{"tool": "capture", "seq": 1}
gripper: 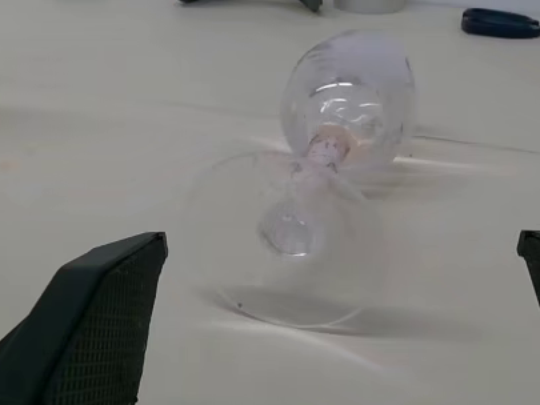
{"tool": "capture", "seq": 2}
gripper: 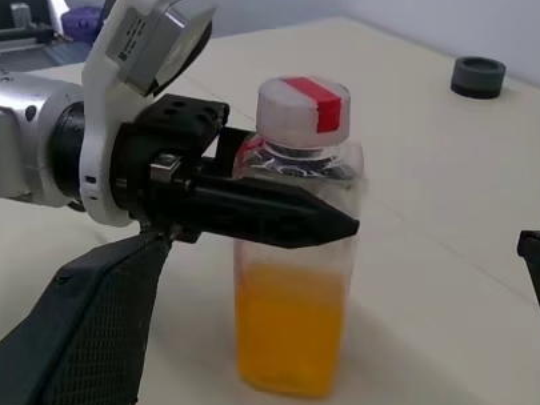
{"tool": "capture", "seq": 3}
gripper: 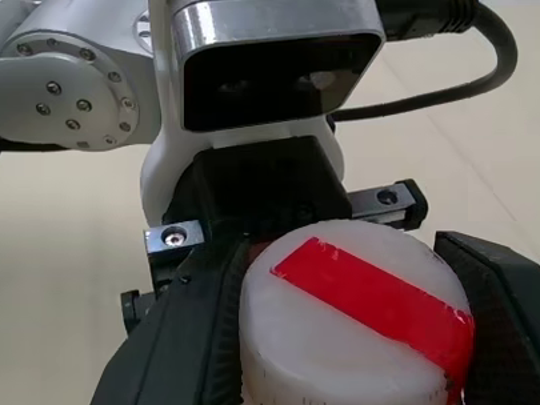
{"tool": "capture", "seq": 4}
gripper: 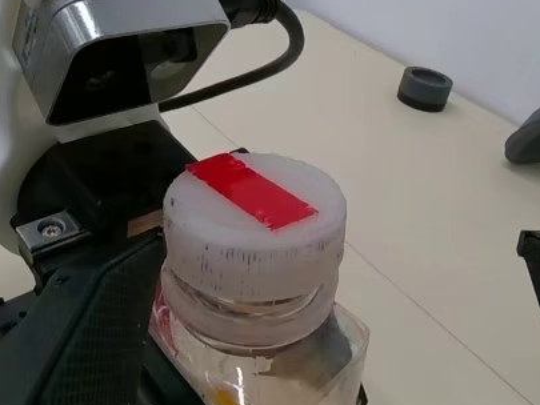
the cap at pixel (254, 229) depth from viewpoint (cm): 10.5
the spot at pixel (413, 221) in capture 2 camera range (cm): 41.3
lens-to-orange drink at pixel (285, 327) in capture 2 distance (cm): 25.3
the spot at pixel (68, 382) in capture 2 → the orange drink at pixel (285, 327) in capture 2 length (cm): 19.6
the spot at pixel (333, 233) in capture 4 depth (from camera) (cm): 10.8
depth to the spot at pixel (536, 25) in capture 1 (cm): 50.6
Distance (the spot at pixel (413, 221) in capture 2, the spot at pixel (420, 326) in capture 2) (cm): 11.1
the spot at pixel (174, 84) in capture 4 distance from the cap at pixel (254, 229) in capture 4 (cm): 5.9
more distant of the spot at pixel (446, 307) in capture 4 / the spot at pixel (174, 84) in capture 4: spot at pixel (446, 307) in capture 4
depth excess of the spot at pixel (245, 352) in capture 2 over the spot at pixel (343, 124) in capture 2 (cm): 6.4
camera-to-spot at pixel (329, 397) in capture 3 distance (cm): 7.4
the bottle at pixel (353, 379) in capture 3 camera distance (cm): 7.4
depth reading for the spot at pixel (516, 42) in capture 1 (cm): 51.0
